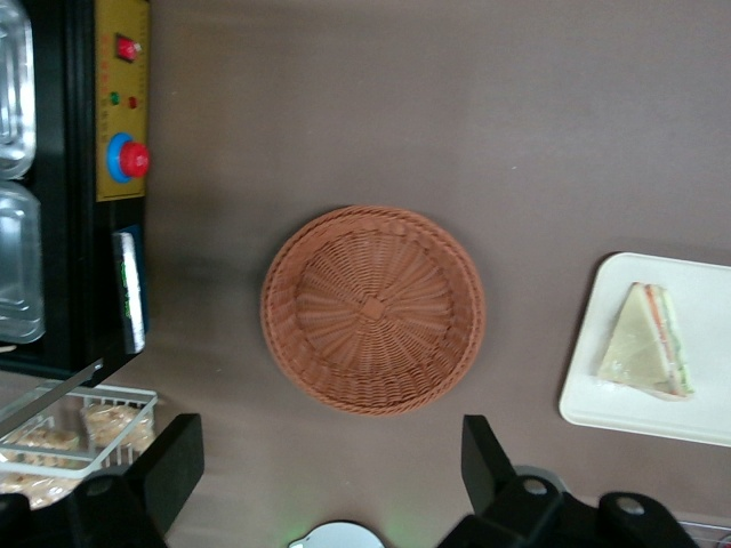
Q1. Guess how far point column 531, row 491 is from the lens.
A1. 4.0 inches.

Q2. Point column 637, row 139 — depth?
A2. 21.7 inches.

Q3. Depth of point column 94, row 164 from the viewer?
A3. 18.9 inches.

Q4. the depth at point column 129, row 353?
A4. 21.4 inches.

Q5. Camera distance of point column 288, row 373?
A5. 24.2 inches.

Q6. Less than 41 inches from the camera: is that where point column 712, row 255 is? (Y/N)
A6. Y.

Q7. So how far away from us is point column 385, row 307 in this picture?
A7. 24.2 inches.

